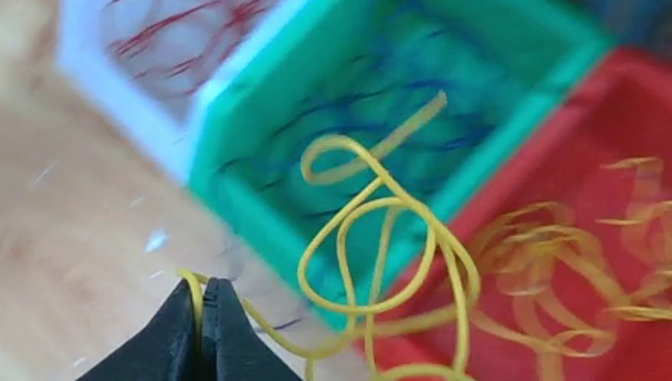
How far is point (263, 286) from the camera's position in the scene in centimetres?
37.6

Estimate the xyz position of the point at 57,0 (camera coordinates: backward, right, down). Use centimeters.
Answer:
(-44.1, -19.6, -13.4)

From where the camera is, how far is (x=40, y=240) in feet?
1.304

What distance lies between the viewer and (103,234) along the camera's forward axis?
39.4cm

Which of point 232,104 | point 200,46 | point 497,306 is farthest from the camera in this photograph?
point 200,46

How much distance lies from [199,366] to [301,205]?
287mm

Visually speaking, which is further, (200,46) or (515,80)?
(200,46)

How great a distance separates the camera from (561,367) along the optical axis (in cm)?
34.9

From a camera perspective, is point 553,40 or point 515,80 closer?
point 553,40

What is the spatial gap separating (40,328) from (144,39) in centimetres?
19.4

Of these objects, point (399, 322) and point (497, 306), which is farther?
point (497, 306)

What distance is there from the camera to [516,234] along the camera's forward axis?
1.195 feet

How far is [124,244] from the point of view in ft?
1.283

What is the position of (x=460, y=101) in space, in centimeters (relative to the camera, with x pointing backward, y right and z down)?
(-38.4, 6.8, -4.9)

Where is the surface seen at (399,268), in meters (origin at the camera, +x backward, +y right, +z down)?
(-0.294, 0.026, 0.034)

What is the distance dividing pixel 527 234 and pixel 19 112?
0.329 metres

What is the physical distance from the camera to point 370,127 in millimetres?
387

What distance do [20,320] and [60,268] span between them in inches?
1.62

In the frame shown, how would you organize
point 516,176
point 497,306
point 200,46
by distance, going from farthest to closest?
point 200,46 → point 497,306 → point 516,176

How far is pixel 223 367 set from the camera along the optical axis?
0.088 meters

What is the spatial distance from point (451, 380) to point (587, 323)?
0.282 ft

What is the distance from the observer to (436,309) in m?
0.333

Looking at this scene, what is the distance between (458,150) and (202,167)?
14.1 cm
